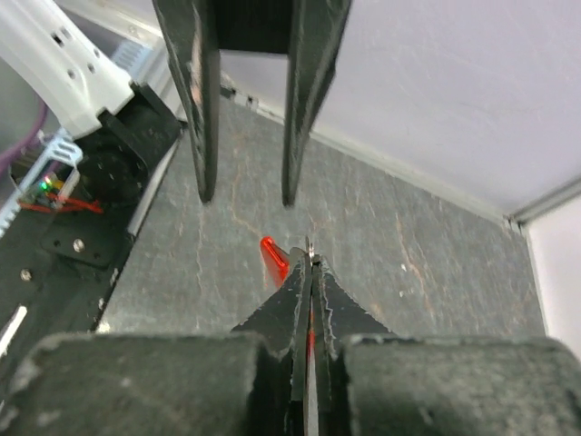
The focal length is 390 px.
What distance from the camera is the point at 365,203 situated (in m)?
0.647

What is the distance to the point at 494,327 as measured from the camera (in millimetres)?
634

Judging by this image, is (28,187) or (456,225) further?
(456,225)

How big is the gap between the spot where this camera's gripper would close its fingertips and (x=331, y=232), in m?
0.443

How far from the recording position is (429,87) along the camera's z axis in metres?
0.643

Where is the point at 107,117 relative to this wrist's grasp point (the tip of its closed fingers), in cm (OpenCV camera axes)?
(-16.5, -10.4, 19.9)

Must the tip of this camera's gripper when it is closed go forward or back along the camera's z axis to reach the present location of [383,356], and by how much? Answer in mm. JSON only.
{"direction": "back", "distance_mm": 117}

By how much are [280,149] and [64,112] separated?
327mm

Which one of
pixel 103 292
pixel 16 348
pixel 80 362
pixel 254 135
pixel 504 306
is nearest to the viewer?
pixel 80 362

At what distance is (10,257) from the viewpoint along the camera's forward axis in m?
0.405

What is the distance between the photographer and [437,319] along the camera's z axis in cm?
59.2

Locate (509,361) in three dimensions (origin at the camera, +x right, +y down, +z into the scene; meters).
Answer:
(0.018, 0.012, 0.031)

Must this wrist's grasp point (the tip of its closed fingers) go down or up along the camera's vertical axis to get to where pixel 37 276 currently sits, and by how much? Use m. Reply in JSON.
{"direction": "down", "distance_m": 0.041}

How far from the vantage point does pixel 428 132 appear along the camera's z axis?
0.719m

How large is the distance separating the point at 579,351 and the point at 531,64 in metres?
0.490

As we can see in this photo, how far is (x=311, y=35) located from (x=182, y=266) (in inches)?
15.10

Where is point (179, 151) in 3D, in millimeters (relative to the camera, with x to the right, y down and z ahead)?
(-151, -92, 550)

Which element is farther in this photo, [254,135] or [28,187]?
[254,135]

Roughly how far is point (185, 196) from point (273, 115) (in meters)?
0.248

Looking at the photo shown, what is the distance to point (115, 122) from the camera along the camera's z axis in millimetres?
352

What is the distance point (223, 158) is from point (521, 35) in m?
0.466

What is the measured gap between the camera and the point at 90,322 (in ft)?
1.339

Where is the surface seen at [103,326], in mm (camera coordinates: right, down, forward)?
(-191, 111, 412)

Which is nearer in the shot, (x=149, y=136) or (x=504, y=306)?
(x=149, y=136)

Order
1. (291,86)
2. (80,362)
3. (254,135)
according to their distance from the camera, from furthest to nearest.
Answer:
1. (254,135)
2. (291,86)
3. (80,362)

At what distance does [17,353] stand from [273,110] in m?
0.502

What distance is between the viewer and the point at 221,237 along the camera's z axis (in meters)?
0.513
